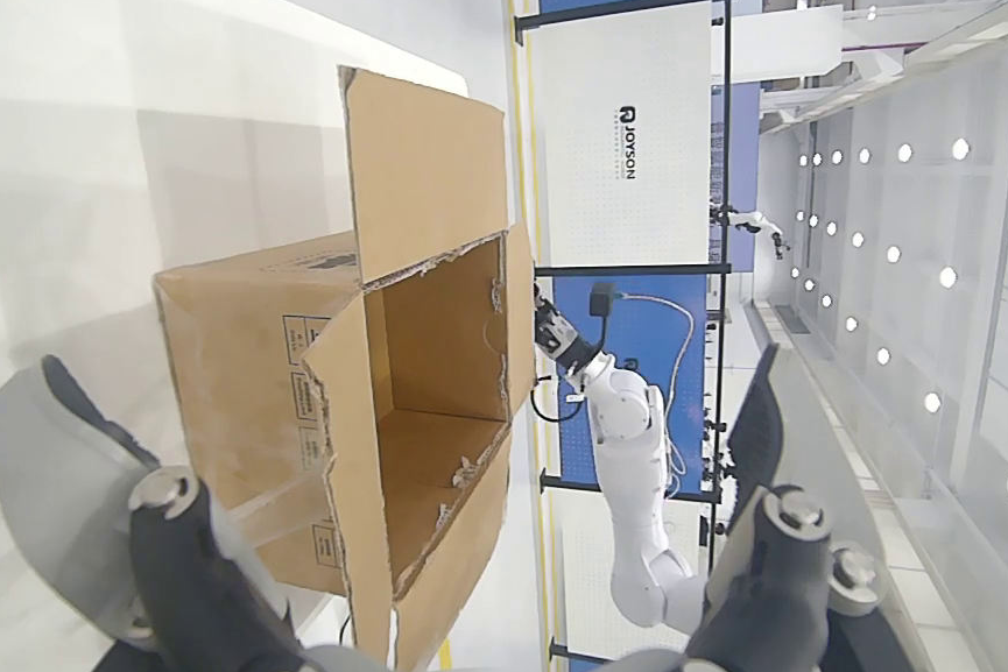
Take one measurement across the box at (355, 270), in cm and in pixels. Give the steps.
Actual size ≈ 35.2 cm
Edge pixels: (289, 582), (397, 80)
Size in pixels = √((397 − 289)² + (582 − 80)²) = 513 px
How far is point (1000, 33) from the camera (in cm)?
412.1
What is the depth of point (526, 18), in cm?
314.3
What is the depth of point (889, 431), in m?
6.185
